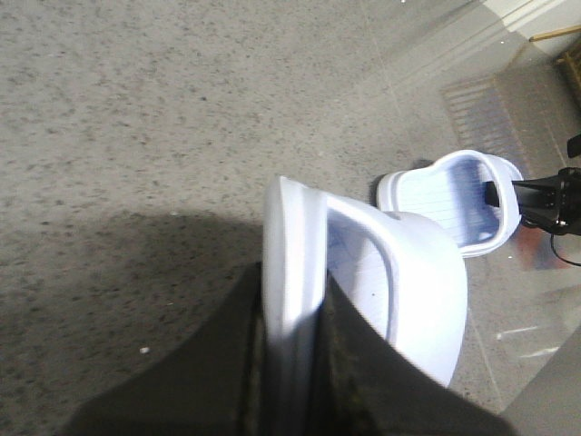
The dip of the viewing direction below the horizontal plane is 41°.
